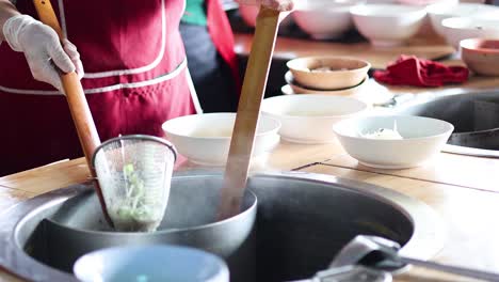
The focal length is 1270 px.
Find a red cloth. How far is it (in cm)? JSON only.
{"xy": [420, 73], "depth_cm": 275.5}
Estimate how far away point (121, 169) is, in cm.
190.4
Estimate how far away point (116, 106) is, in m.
2.546
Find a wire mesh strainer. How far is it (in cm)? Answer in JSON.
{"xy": [135, 179], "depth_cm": 188.6}
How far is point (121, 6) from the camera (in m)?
2.521
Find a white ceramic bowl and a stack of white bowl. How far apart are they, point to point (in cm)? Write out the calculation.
White ceramic bowl: at (393, 150), depth ~ 207.8 cm
Stack of white bowl: at (326, 76), depth ~ 251.6 cm
Difference across the image ~ 16.5 cm
Depth difference = 251.6 - 207.8 = 43.8 cm
Straight-line distance = sqrt(difference across the image**2 + depth difference**2) = sqrt(16.5**2 + 43.8**2) = 46.8 cm
